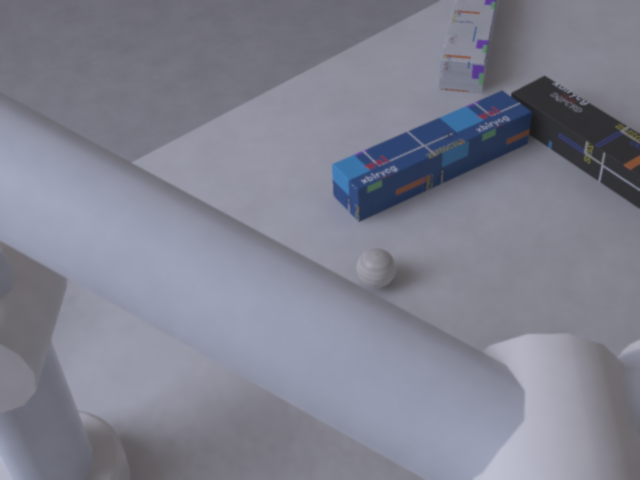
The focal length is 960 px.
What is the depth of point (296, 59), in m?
2.287
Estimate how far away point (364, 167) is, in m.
0.866
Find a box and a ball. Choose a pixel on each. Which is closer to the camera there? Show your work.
Box: pixel (430, 155), depth ≈ 87.4 cm
Ball: pixel (376, 267), depth ≈ 79.2 cm
Comparison: 79.2 < 87.4
Closer to the camera: ball
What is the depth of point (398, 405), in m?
0.364
